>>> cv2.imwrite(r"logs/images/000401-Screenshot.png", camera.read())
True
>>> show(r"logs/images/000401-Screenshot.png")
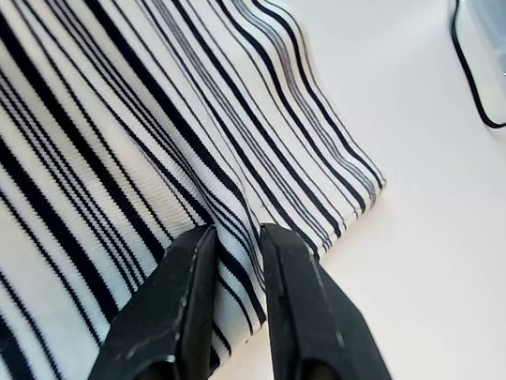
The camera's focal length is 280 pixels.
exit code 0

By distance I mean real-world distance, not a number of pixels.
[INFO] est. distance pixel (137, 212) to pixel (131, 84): 4.4 cm
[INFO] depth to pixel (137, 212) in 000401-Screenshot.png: 8.9 cm
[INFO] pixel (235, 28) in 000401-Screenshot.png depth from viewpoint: 13.6 cm
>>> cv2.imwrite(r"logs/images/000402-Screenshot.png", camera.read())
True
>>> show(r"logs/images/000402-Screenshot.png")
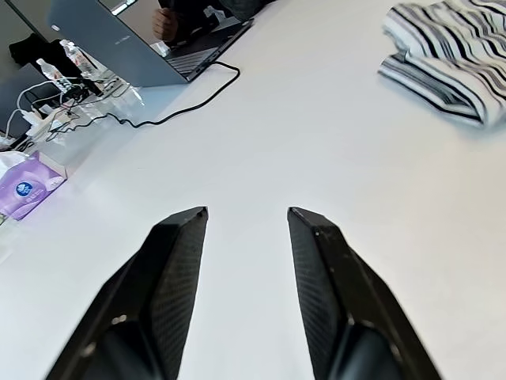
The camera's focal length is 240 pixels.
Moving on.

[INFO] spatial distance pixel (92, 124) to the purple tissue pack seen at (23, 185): 27.2 cm
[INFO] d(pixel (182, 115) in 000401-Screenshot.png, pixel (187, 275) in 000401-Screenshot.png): 6.2 cm
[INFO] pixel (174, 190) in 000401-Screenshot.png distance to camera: 9.6 cm
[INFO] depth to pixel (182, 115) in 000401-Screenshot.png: 10.5 cm
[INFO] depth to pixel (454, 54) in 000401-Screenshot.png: 28.0 cm
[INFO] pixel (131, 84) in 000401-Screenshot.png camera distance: 9.8 cm
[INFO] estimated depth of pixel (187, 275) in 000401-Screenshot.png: 6.6 cm
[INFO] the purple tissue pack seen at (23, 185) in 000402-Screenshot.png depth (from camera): 43.6 cm
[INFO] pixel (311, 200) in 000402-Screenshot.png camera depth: 18.9 cm
